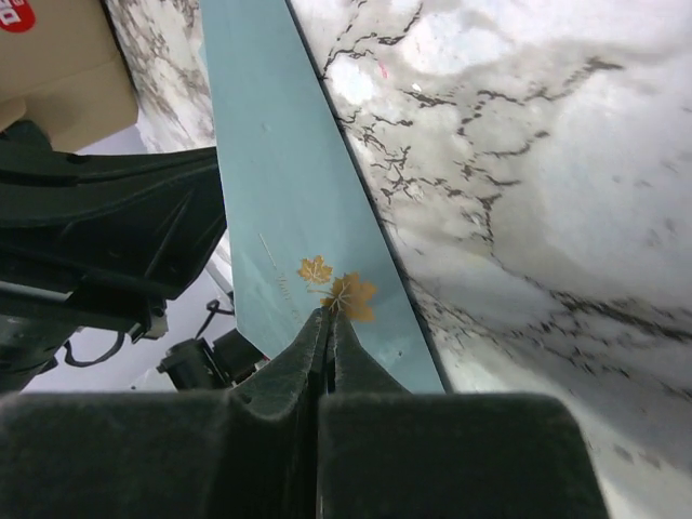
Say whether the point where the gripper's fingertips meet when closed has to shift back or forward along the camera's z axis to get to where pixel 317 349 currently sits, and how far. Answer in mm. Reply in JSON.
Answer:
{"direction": "back", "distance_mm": 45}

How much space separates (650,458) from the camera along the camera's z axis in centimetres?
9.9

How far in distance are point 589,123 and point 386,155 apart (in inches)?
2.47

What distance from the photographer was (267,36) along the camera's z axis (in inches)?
5.30

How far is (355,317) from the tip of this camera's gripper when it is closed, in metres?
0.015

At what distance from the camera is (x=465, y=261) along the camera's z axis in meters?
0.120

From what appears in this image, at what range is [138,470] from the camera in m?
0.030

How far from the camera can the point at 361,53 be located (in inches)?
4.37

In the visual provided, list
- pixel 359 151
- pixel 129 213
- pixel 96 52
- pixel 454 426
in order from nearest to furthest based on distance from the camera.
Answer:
pixel 454 426, pixel 359 151, pixel 129 213, pixel 96 52

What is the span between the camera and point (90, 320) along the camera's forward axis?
0.624 ft

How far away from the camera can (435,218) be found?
0.122 meters

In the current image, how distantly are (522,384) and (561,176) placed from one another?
7.3 cm

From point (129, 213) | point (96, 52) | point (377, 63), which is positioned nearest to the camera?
point (377, 63)

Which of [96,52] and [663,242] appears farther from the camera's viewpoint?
[96,52]

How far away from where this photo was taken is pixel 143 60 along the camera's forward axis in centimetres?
33.9

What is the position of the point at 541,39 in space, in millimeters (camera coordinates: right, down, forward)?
(32, -37, 70)

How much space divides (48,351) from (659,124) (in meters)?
0.260

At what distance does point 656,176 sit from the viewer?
0.066 metres

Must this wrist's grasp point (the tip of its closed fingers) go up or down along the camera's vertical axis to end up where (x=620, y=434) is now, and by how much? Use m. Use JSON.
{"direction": "down", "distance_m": 0.023}

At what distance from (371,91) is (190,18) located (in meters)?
0.139

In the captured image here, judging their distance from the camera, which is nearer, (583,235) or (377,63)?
(583,235)

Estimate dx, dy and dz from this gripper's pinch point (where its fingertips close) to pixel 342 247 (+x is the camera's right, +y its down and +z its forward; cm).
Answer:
(0.3, -2.5, 0.4)

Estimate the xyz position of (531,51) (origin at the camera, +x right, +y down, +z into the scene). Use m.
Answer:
(0.032, -0.037, 0.073)

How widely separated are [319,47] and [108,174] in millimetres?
115

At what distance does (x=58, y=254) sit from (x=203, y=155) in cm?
7.3

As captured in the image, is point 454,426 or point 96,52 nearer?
point 454,426

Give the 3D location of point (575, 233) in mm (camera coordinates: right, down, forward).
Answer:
(45, -6, 84)
